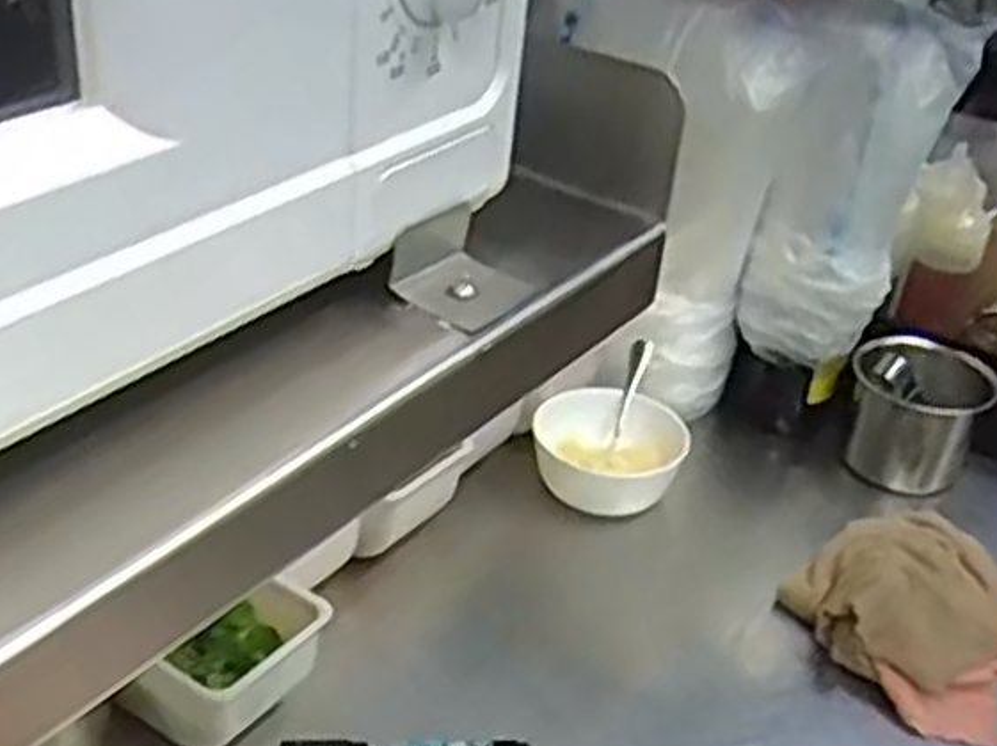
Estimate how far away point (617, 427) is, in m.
0.849
